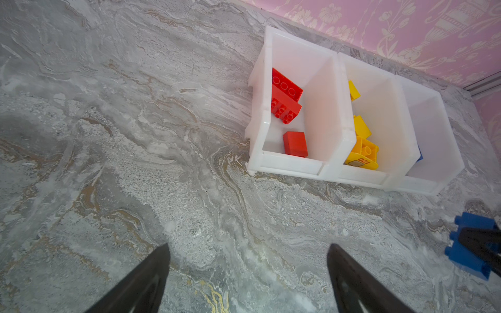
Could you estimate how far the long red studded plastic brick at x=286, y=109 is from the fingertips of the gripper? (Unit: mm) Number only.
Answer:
221
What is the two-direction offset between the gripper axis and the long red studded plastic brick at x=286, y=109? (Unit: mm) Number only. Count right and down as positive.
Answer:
61, -22
